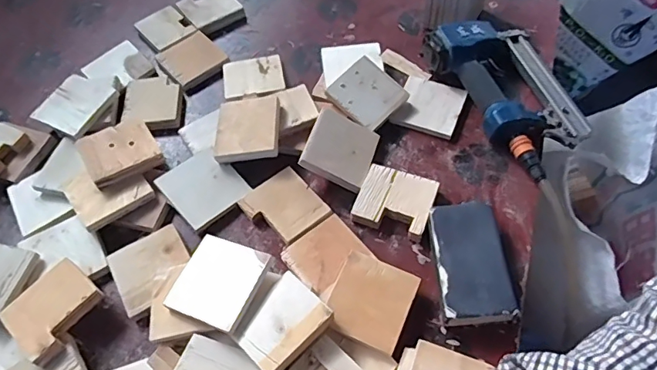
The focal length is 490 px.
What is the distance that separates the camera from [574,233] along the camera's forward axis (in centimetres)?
62.1

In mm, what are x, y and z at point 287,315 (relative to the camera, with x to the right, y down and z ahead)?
(-42, 133, 495)

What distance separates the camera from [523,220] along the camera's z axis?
1.957 ft

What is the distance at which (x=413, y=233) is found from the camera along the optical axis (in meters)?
0.576

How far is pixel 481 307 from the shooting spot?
500 mm

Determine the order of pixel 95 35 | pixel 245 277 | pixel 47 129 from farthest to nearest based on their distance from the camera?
pixel 95 35 > pixel 47 129 > pixel 245 277

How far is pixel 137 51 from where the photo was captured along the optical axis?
2.562ft

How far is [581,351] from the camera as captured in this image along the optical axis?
37.8 centimetres

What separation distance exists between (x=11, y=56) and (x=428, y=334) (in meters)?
0.781

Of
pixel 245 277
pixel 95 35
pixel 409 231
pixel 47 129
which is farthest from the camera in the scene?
pixel 95 35

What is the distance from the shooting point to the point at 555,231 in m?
0.623

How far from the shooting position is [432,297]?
552 millimetres

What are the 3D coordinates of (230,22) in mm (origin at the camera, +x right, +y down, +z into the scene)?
(-164, -273, 819)

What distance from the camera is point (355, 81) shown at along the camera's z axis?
26.88 inches

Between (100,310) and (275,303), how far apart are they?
0.709 feet

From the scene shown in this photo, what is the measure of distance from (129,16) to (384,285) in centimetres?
66.0

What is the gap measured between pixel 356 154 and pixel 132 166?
28.5 centimetres

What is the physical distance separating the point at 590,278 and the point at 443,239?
8.91 inches

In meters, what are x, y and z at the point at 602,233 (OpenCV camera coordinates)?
(0.549, 0.096, 0.973)

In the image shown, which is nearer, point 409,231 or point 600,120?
point 409,231

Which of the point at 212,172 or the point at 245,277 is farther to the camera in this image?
the point at 212,172

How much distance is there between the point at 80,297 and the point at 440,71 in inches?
21.54

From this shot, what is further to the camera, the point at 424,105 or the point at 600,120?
the point at 600,120
